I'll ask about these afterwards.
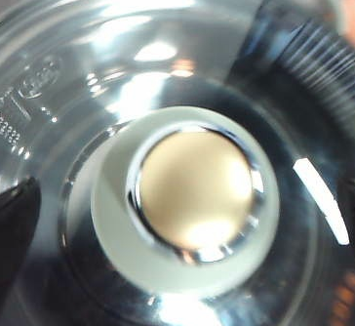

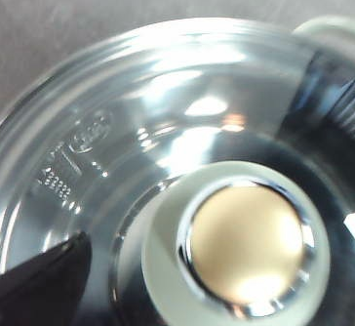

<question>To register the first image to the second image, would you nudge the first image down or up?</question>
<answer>down</answer>
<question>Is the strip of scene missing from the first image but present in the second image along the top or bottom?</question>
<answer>top</answer>
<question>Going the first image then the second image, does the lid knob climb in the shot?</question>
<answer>no</answer>
